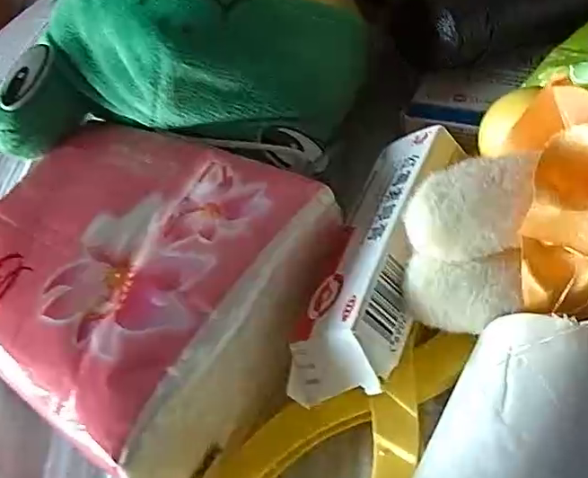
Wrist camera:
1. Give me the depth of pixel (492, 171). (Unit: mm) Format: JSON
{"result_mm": 111}
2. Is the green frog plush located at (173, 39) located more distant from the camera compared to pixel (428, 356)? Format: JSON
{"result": true}
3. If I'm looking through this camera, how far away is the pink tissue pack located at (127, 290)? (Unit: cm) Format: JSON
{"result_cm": 13.1}
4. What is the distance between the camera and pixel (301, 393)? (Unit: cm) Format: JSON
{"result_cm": 13.1}
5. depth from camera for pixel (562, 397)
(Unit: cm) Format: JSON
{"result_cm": 9.2}
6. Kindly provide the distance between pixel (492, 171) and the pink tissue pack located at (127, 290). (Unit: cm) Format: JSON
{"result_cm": 8.8}
